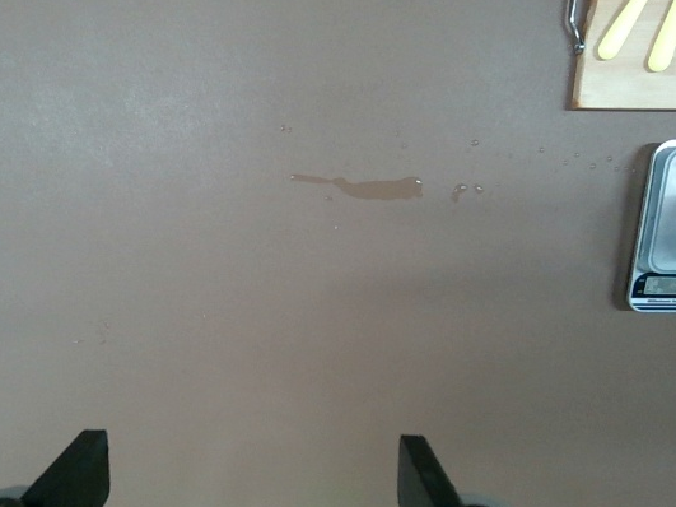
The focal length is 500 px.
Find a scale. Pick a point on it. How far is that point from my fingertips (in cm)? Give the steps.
Where the fingertips would meet: pixel (254, 462), depth ≈ 16.4 cm
Scale: pixel (658, 279), depth ≈ 58.7 cm
Ahead = object depth - fingertip depth = 58.7 - 16.4 = 42.3 cm
Right of the fingertips ≈ 45.9 cm
Down from the fingertips ≈ -5.7 cm
Distance = √(ahead² + right² + down²) = √(42.3² + 45.9² + (-5.7)²) = 62.7 cm
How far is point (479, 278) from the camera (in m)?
0.62
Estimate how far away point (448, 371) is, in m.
0.65
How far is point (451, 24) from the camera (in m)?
0.55
